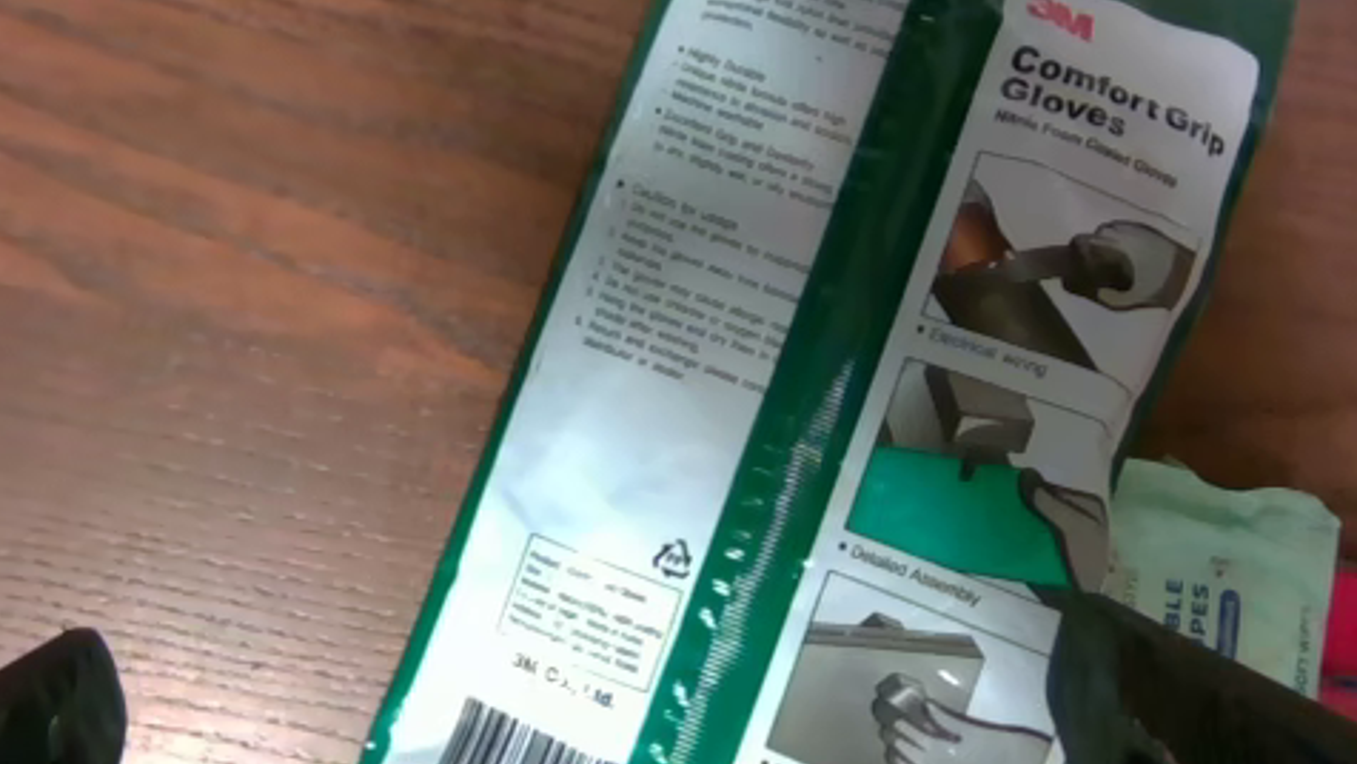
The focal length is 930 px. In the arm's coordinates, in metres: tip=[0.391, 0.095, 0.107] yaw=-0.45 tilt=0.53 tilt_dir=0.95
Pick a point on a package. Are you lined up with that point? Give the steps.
Package: pixel (802, 420)
Going straight down, the gripper lands at: (517, 570)
Gap right in the image ≈ 0.059 m
Gap up in the image ≈ 0.031 m
Image right, in the arm's axes = (cos(yaw), sin(yaw)) = (cos(-0.45), sin(-0.45)) = (0.900, -0.435)
Image up, in the arm's axes = (-sin(yaw), cos(yaw)) = (0.435, 0.900)
Move = gap right × image right + gap up × image up = 0.059 × (0.900, -0.435) + 0.031 × (0.435, 0.900) = (0.067, 0.002) m
Target = tip + move = (0.391, 0.095) + (0.067, 0.002) = (0.458, 0.097) m
Length of the move = √(0.067² + 0.002²) = 0.067 m
Lined up (within 0.02 m)? 0.067 ≥ 0.02, so no
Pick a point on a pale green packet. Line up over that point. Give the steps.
Pale green packet: pixel (1224, 560)
Going straight down, the gripper lands at: (517, 570)
Gap right in the image ≈ 0.149 m
Gap up in the image ≈ 0.002 m
Image right, in the arm's axes = (cos(yaw), sin(yaw)) = (cos(-0.45), sin(-0.45)) = (0.900, -0.435)
Image up, in the arm's axes = (-sin(yaw), cos(yaw)) = (0.435, 0.900)
Move = gap right × image right + gap up × image up = 0.149 × (0.900, -0.435) + 0.002 × (0.435, 0.900) = (0.135, -0.063) m
Target = tip + move = (0.391, 0.095) + (0.135, -0.063) = (0.526, 0.032) m
Length of the move = √(0.135² + (-0.063)²) = 0.149 m
Lined up before moving (within 0.02 m)? 0.149 ≥ 0.02, so no
